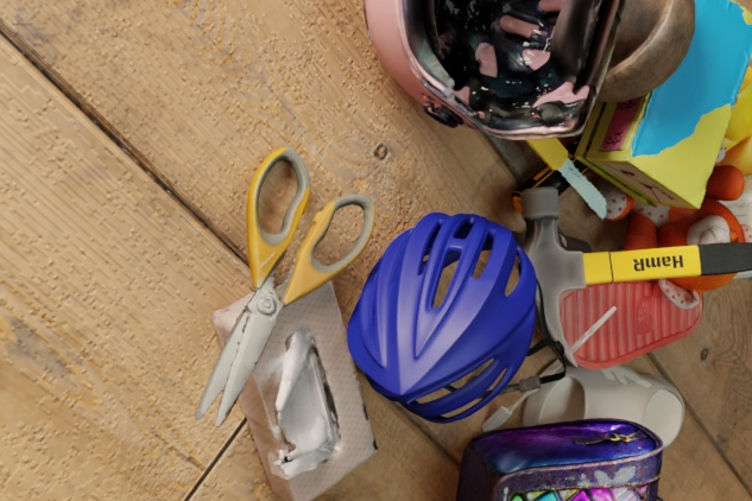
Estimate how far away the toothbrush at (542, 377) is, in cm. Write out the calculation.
Opposite edges: (482, 430), (615, 307)
Actual size across the view: about 18.0 cm
Size in the image = sqrt((615 - 482)^2 + (430 - 307)^2) = 181 px
Focal length: about 1090 px
Depth = focal length * actual size / size in the image = 1090 * 18.0 / 181 = 108.4 cm
